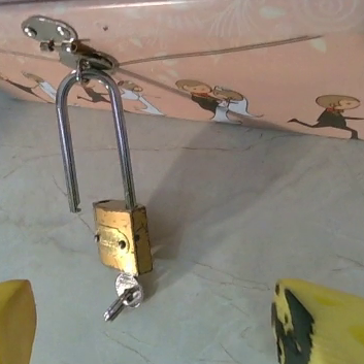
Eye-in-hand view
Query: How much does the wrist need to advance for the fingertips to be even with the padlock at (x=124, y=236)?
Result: 5.6 cm
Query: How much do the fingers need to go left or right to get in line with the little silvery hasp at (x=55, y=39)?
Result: left 3.3 cm
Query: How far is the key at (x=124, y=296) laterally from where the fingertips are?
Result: left 1.1 cm
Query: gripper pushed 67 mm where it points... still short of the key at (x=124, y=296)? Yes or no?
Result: no
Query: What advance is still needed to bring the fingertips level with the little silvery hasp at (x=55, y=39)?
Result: 7.2 cm
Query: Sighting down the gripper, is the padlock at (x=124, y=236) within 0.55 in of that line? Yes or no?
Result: no
